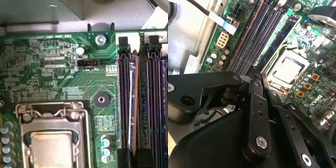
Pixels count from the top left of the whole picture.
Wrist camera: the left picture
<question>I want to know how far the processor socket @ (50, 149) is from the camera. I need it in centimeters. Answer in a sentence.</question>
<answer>The processor socket @ (50, 149) appears at a camera distance of 22.0 cm.</answer>
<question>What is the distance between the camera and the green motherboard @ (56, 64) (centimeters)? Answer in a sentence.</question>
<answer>From the viewpoint of this photo, the green motherboard @ (56, 64) is 21.7 cm away.</answer>
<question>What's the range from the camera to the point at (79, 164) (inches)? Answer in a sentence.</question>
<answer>In this image, the depth of the point at (79, 164) is roughly 8.7 in.</answer>
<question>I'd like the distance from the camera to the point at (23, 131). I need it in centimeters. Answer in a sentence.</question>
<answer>The point at (23, 131) is at a depth of 22.1 cm.</answer>
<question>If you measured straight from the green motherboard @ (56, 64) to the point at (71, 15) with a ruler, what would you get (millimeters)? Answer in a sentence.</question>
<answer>Measured in 3D, the distance from the green motherboard @ (56, 64) to the point at (71, 15) is 45 mm.</answer>
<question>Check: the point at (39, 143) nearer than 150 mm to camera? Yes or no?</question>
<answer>No</answer>
